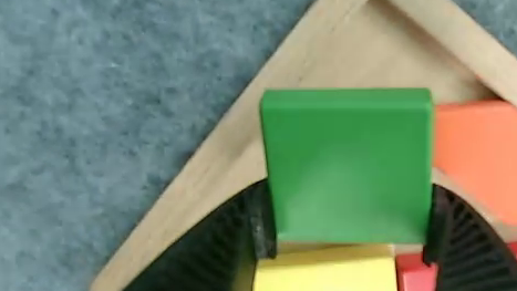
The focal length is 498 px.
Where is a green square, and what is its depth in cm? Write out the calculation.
Position in the image: (346, 160)
Endpoints: (266, 166), (432, 166)
Apparent size = 432 - 266 = 166 px
Real size: about 3.6 cm
Depth = focal length * real size / apparent size = 498 * 3.6 / 166 = 10.8 cm
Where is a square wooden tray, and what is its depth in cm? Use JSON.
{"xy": [296, 61], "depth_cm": 12.5}
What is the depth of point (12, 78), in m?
0.13
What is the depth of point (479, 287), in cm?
8.9
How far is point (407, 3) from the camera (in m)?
0.12
